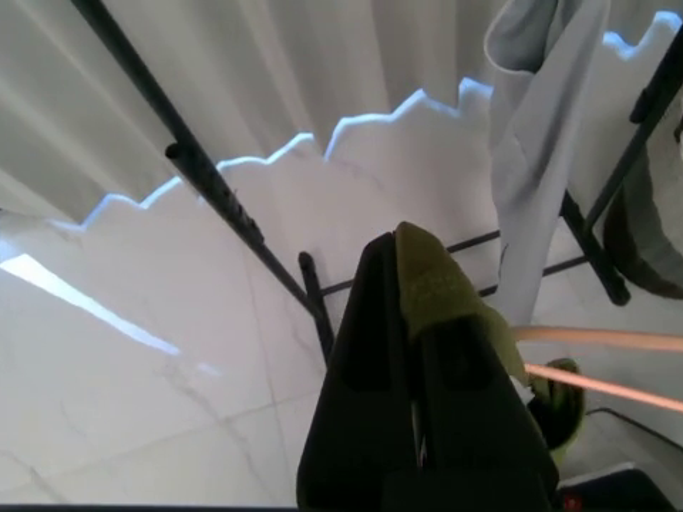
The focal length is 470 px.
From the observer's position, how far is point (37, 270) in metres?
1.47

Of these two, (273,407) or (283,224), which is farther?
(283,224)

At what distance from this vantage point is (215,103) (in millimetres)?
1287

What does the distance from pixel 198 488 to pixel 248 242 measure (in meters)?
0.70

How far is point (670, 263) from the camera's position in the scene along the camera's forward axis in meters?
0.89

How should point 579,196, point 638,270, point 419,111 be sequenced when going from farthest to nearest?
1. point 419,111
2. point 579,196
3. point 638,270

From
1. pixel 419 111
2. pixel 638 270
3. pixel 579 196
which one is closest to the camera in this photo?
pixel 638 270

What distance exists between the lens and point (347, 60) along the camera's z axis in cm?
127.6

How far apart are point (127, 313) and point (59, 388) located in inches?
10.45

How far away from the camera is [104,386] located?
1.27 m

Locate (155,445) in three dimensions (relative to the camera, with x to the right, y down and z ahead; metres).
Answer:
(-0.468, 0.481, 1.176)

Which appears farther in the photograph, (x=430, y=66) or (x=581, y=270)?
(x=430, y=66)

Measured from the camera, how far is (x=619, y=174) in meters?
0.92

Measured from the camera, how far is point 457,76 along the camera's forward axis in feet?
4.38

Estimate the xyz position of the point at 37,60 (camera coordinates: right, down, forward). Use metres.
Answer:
(-0.674, -0.436, 1.041)

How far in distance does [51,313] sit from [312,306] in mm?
836

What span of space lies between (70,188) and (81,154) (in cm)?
16.9

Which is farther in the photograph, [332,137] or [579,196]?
[332,137]

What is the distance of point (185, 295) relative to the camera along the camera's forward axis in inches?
52.78

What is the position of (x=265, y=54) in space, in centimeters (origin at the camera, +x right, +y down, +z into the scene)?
(-19.4, -52.0, 119.7)

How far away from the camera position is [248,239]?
77.3cm

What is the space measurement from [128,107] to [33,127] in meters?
0.26

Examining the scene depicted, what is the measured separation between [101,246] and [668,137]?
4.915 ft
